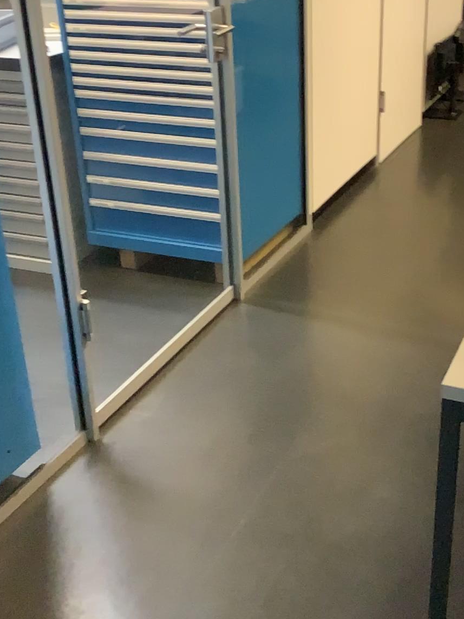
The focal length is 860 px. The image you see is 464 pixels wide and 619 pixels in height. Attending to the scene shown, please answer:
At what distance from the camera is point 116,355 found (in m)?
3.00

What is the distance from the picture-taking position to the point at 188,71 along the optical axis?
3211 millimetres

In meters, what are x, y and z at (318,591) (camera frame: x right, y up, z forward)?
(0.20, -0.64, 1.98)

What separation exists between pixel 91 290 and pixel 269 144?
0.97 metres

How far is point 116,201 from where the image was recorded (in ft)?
11.8

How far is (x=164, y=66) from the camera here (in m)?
3.25

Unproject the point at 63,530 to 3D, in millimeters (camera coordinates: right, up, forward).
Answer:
(-424, -556, 2222)

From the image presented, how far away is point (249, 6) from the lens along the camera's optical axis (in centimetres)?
320

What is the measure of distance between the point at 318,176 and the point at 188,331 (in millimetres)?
1428

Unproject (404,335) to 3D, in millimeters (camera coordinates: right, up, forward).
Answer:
(615, -92, 3051)

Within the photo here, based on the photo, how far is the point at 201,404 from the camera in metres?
2.73

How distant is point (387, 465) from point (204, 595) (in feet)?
2.23

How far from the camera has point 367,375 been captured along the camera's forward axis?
283cm

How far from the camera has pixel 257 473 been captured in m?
2.41

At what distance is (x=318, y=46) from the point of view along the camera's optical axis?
3883mm
